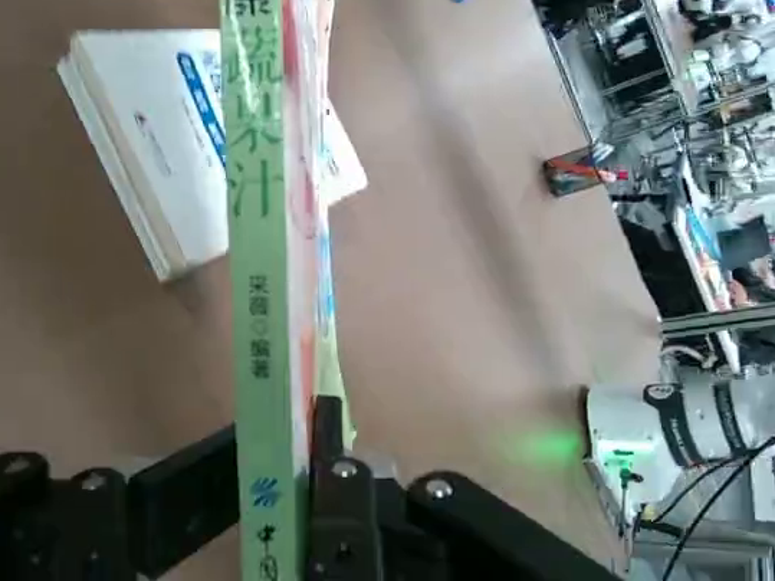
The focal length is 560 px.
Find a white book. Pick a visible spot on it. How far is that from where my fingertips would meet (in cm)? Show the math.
Where the fingertips would meet: at (290, 424), depth ≈ 15.6 cm
White book: at (143, 88), depth ≈ 39.7 cm
Ahead = object depth - fingertip depth = 39.7 - 15.6 = 24.1 cm
Right of the fingertips ≈ -11.8 cm
Down from the fingertips ≈ -16.2 cm
Straight-line distance = √(ahead² + right² + down²) = √(24.1² + (-11.8)² + (-16.2)²) = 31.3 cm
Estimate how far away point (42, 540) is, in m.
0.09
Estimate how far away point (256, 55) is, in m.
0.10
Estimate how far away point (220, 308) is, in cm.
44.8
